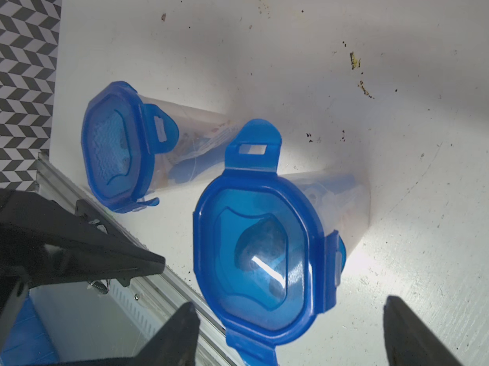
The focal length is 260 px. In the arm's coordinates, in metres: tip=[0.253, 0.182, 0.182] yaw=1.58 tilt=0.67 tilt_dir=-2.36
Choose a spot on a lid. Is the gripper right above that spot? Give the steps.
Lid: at (130, 132)
Where the gripper would land: (309, 283)
Gap right in the picture: about -0.129 m
Gap up in the picture: about 0.072 m
Picture right, in the arm's axes = (cos(yaw), sin(yaw)) = (cos(1.58), sin(1.58)) = (-0.009, 1.000)
Picture up, in the arm's axes = (-sin(yaw), cos(yaw)) = (-1.000, -0.009)
Move = gap right * picture right + gap up * picture up = -0.129 * (-0.009, 1.000) + 0.072 * (-1.000, -0.009) = (-0.071, -0.130) m
Goal = tip + move = (0.253, 0.182) + (-0.071, -0.130) = (0.182, 0.052) m
Distance to move = sqrt((-0.071)^2 + (-0.130)^2) = 0.148 m
Lined up (within 0.02 m)? 0.148 >= 0.02, so no
